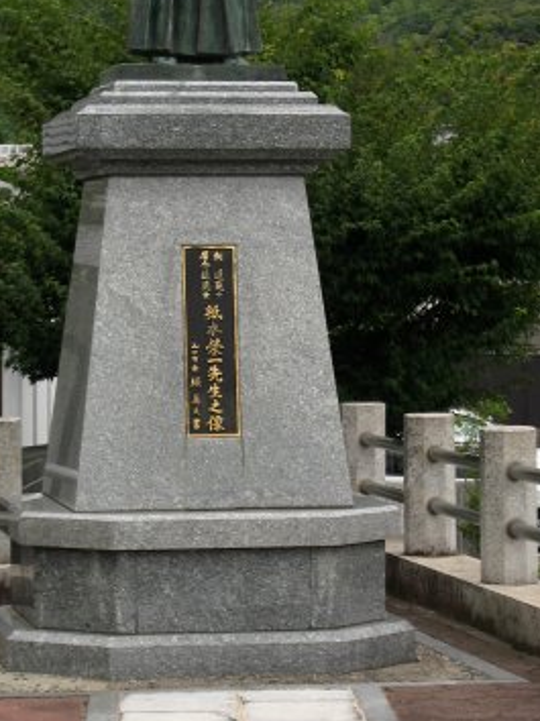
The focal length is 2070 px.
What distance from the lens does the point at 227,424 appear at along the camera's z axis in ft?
33.8

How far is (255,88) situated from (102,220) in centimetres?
104

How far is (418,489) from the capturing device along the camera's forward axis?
13.0 m

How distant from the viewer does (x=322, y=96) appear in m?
17.9

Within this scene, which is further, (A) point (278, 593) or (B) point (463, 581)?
(B) point (463, 581)

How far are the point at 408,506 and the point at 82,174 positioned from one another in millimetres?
3552

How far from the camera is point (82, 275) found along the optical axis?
10.9 metres

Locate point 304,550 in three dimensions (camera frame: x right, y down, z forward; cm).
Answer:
(17, 95, 1027)

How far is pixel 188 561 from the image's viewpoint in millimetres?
10182

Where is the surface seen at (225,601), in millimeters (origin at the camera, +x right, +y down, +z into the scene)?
(-221, 1190, 10201)

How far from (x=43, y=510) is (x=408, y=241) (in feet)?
22.3

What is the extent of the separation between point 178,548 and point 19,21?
8636 millimetres

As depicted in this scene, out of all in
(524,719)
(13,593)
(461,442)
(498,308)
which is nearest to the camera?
(524,719)

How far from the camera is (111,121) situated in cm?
1024

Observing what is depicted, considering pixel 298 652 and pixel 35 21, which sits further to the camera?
pixel 35 21

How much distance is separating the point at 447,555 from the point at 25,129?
21.7ft

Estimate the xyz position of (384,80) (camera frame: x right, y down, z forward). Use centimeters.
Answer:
(104, -255, 1886)

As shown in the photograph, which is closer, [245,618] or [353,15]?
[245,618]

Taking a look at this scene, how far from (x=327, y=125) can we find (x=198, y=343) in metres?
1.27

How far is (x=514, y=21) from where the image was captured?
2351 inches

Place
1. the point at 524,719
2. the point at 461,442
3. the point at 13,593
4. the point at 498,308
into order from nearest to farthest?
the point at 524,719
the point at 13,593
the point at 498,308
the point at 461,442

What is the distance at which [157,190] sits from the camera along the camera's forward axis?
34.1ft

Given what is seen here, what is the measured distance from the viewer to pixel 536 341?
4895 cm
